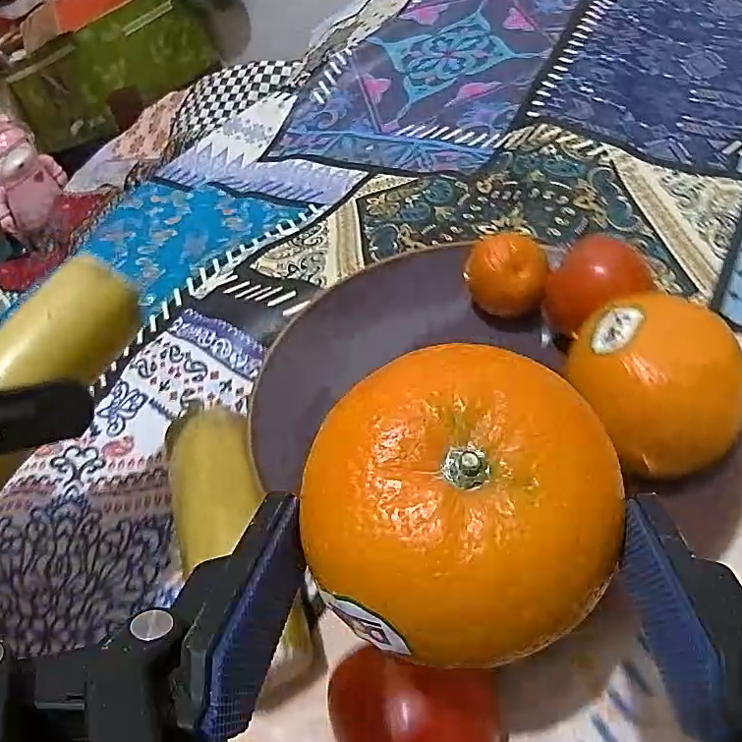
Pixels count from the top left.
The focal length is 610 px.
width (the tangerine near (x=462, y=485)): 5.8 cm
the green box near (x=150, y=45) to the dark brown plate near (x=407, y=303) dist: 142.8 cm
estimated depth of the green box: 123.4 cm
